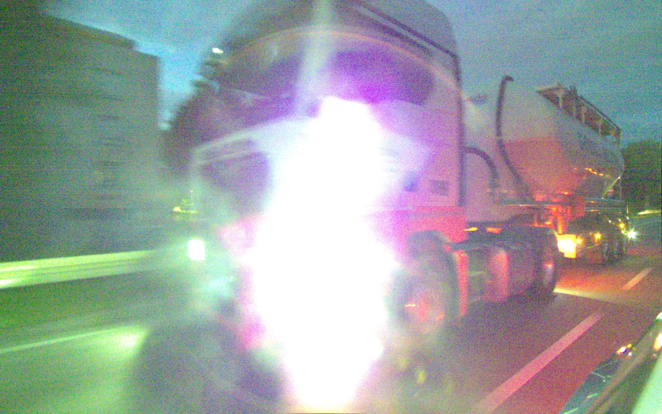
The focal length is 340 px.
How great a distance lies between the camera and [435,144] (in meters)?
3.34

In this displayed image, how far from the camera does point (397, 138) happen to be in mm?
2978

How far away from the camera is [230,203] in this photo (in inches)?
160

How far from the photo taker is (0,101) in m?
6.51

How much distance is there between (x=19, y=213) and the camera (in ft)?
68.7

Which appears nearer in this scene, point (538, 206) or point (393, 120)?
point (393, 120)

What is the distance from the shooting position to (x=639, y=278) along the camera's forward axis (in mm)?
6932

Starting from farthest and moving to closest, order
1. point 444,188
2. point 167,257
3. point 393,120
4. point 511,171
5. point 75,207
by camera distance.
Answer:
point 75,207
point 511,171
point 167,257
point 444,188
point 393,120

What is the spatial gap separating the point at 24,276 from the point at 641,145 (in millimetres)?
97121

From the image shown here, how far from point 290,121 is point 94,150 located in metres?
29.2

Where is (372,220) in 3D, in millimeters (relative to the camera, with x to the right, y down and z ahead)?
(379, 141, 2799)

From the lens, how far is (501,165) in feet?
20.2

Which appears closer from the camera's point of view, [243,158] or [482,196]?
[243,158]

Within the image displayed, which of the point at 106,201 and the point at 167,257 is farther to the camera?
the point at 106,201

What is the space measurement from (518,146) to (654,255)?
8056 mm

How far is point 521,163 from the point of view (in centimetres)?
630

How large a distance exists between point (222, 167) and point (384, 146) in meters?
2.25

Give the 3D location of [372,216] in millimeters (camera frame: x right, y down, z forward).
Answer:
(383, 111, 2830)

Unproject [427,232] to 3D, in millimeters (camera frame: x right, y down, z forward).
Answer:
(976, 278, 3323)

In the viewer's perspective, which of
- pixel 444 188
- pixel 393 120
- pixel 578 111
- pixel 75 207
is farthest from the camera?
pixel 75 207

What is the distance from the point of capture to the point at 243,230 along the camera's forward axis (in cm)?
387

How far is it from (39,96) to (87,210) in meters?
19.9

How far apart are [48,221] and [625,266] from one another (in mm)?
28374
